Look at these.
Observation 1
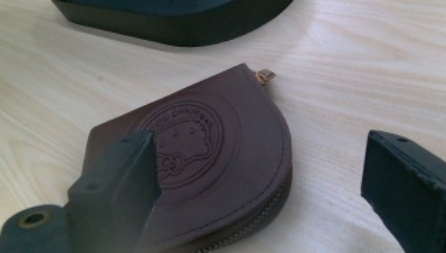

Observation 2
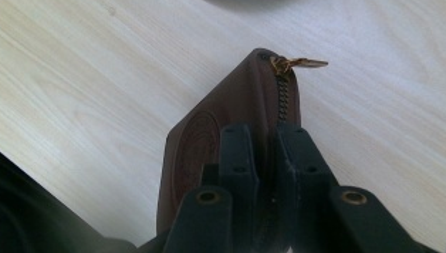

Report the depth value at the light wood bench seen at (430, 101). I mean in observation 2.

Approximately 19 centimetres.

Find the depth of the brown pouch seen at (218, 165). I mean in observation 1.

Approximately 14 centimetres.

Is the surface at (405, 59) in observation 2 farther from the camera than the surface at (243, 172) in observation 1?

Yes.

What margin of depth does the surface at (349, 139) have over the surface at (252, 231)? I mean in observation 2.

Approximately 12 centimetres.

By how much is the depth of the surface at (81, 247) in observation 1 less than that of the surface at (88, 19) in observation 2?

16 centimetres.

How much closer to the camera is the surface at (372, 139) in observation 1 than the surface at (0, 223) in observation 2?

21 centimetres.

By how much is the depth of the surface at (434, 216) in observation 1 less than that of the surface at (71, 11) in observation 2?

17 centimetres.

